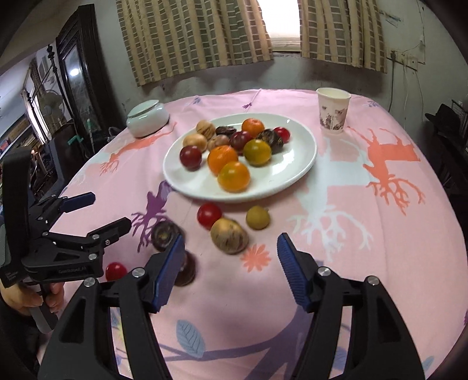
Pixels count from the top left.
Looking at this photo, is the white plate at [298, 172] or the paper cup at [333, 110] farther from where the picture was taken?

The paper cup

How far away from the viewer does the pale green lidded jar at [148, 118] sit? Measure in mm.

448 mm

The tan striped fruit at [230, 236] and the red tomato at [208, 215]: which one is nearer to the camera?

The tan striped fruit

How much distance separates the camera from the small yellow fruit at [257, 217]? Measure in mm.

195 mm

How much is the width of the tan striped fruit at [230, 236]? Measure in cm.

4.1 cm

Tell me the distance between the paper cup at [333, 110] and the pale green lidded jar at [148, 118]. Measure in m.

0.467 m

